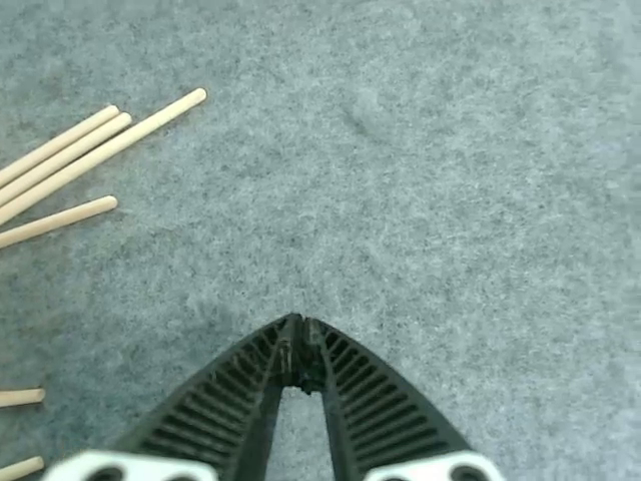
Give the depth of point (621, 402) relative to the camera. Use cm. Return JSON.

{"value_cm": 14.8}

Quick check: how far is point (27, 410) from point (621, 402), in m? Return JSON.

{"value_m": 0.202}

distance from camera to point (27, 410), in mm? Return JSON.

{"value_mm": 157}

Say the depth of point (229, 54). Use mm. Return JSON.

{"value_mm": 219}

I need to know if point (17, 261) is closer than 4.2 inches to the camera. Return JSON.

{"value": false}

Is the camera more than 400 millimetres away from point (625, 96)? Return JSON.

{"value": false}

